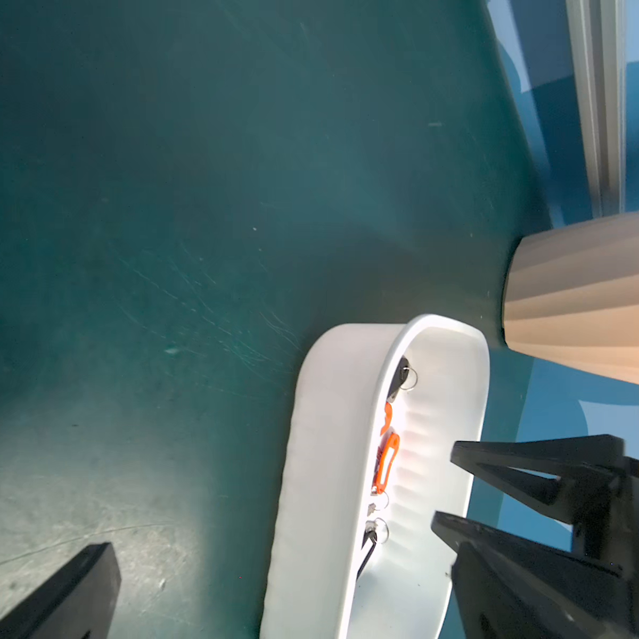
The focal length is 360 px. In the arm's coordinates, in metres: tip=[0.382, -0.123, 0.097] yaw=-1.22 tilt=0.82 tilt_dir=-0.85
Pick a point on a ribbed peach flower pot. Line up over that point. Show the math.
Ribbed peach flower pot: at (614, 285)
Where the gripper would land: (149, 433)
Error right in the image ~ 0.434 m
Error up in the image ~ 0.043 m
Image right, in the arm's axes = (cos(yaw), sin(yaw)) = (cos(-1.22), sin(-1.22)) = (0.344, -0.939)
Image up, in the arm's axes = (-sin(yaw), cos(yaw)) = (0.939, 0.344)
Move = error right * image right + error up * image up = 0.434 * (0.344, -0.939) + 0.043 * (0.939, 0.344) = (0.190, -0.393) m
Target = tip + move = (0.382, -0.123) + (0.190, -0.393) = (0.572, -0.516) m
Length of the move = sqrt(0.190**2 + (-0.393)**2) = 0.437 m
Lined up already (within 0.02 m)? 0.437 >= 0.02, so no
